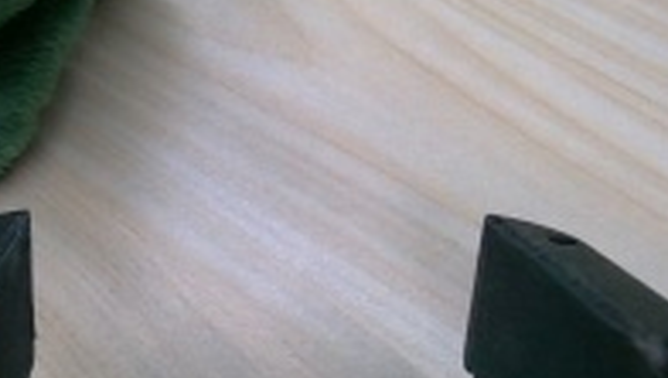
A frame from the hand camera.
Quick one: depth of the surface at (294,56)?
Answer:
Roughly 0.159 m from the viewpoint.
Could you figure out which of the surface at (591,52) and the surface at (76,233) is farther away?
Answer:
the surface at (591,52)
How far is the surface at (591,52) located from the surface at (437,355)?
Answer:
Roughly 0.074 m.
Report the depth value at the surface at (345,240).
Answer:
The surface at (345,240) sits about 0.139 m away.
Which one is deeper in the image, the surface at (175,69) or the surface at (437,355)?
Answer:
It's the surface at (175,69).
